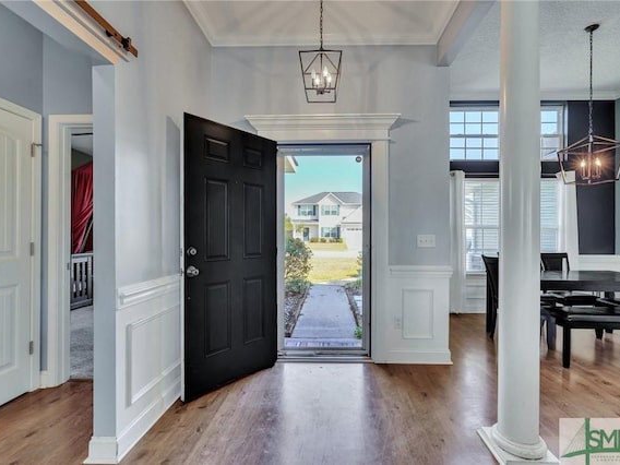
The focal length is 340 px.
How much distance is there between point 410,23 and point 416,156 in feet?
3.90

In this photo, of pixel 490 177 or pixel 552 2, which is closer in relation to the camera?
pixel 552 2

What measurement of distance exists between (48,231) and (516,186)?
11.0 feet

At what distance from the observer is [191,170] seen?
2.54 meters

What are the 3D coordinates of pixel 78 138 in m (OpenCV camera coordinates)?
(-2.95, -1.20, 4.49)

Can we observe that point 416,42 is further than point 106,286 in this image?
Yes

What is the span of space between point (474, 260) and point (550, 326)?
1906 mm

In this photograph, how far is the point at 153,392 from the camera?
91.3 inches

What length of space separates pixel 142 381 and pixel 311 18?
125 inches

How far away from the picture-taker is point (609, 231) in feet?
16.6

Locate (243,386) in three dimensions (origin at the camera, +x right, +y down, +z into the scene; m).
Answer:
(-0.53, 1.25, 2.79)

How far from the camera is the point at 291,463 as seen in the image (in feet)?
6.10

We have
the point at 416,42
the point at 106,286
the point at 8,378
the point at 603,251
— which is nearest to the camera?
the point at 106,286

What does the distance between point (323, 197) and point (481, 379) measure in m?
2.24

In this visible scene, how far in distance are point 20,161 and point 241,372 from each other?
7.79 ft

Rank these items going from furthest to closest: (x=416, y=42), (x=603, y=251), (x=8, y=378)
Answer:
(x=603, y=251)
(x=416, y=42)
(x=8, y=378)

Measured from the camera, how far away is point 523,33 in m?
1.82

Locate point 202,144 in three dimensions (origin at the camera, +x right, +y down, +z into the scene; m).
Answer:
(-0.81, -0.66, 2.62)

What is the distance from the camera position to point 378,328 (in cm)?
327

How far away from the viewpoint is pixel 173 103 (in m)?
2.66

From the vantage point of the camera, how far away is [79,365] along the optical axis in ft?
10.7

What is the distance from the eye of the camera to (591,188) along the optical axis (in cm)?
506
